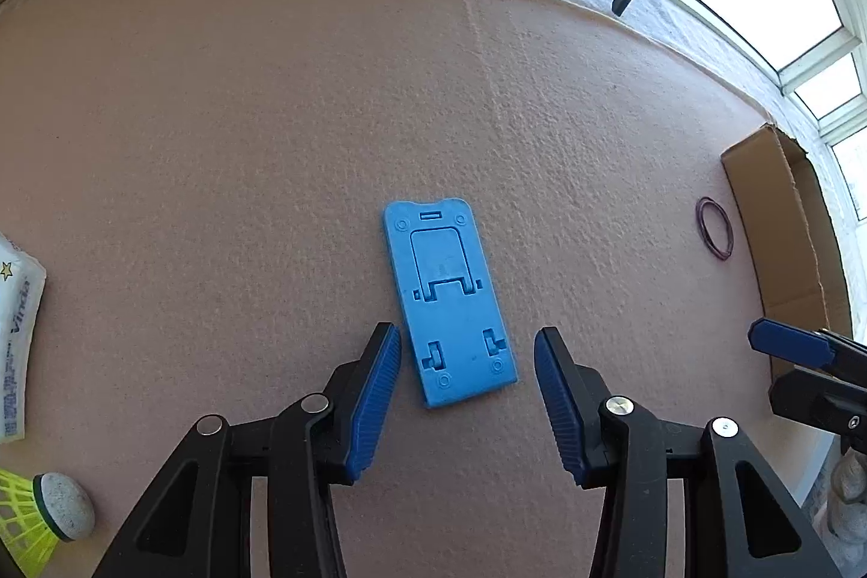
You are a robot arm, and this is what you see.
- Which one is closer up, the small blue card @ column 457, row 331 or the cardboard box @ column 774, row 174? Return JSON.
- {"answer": "small blue card"}
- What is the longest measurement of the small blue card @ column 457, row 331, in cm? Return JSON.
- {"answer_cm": 7.4}
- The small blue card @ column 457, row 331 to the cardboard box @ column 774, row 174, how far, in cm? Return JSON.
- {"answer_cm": 29.1}
